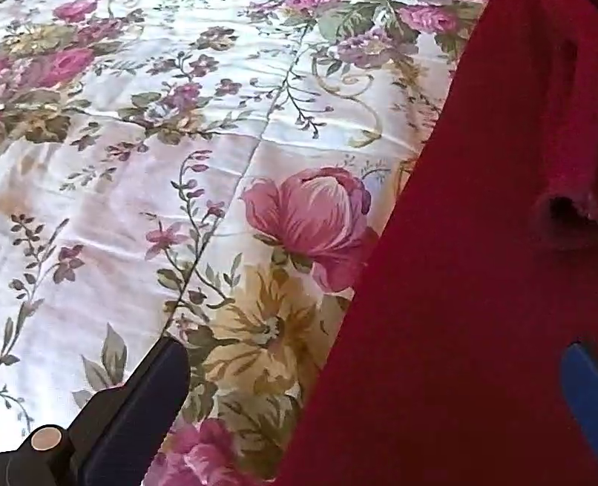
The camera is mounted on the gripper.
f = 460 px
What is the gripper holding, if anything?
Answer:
Nothing
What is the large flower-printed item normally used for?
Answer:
Covering a bed
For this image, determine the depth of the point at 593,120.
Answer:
13.6 cm.
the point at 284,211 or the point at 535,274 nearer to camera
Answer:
The point at 535,274.
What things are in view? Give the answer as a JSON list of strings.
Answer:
["floral bedspread", "dark red fabric item", "gripper fingers"]
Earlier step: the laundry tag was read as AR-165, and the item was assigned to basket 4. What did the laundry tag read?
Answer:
AR-165
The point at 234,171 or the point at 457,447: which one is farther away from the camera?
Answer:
The point at 234,171.
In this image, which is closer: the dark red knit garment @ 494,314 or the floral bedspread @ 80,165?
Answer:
The dark red knit garment.
